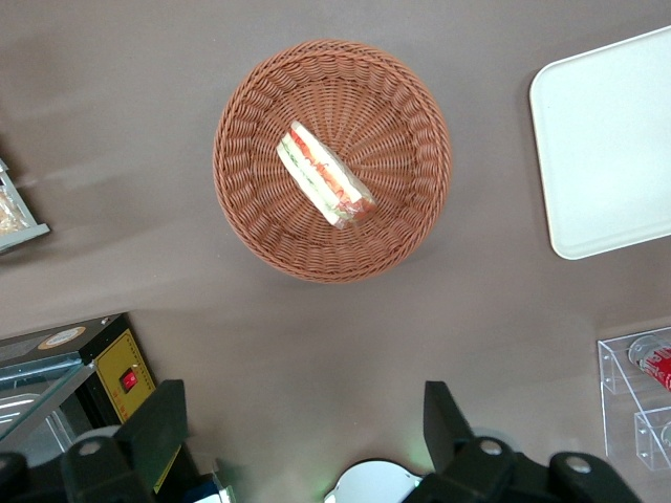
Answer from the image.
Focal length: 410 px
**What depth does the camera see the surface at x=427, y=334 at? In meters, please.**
0.624 meters

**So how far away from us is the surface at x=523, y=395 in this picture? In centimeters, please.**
65.3 centimeters

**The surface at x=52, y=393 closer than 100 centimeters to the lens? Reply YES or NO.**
YES

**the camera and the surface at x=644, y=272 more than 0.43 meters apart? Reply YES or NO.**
YES

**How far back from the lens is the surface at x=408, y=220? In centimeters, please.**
53.9 centimeters

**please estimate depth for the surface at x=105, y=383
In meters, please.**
0.543 meters

